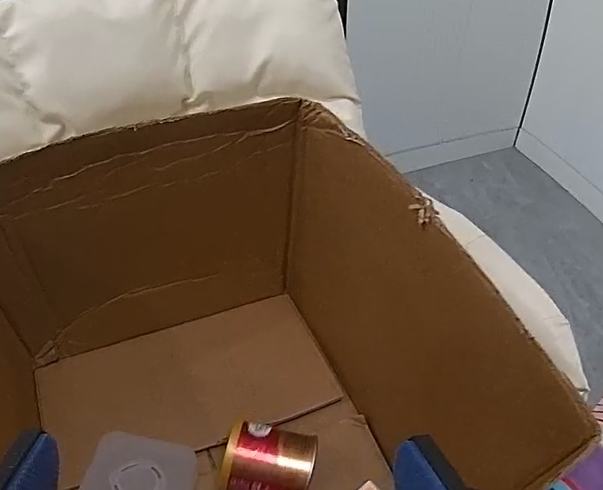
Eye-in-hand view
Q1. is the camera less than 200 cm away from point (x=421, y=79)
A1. Yes

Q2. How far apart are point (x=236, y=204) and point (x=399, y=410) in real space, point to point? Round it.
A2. About 20 cm

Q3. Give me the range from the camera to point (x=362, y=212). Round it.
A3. About 32 cm

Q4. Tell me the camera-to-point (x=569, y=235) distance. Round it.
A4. About 127 cm

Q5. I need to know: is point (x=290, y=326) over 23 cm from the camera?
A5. Yes

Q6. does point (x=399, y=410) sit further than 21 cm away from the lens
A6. Yes

